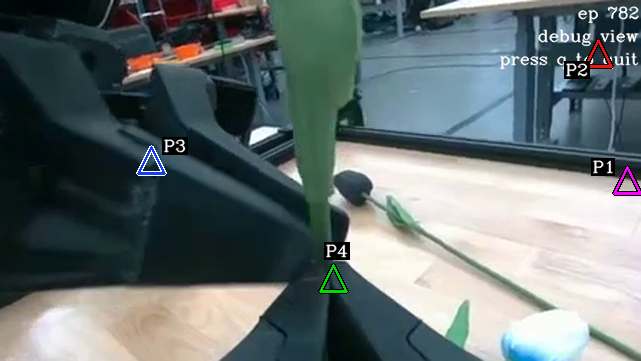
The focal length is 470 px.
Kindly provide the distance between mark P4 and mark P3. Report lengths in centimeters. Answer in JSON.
{"estimate_cm": 4}
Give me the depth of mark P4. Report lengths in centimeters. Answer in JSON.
{"estimate_cm": 9}
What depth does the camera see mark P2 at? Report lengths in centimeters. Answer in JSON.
{"estimate_cm": 241}
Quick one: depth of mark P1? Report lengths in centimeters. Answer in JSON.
{"estimate_cm": 48}
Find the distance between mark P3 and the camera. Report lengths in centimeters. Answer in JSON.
{"estimate_cm": 9}
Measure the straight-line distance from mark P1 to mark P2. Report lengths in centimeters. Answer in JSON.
{"estimate_cm": 228}
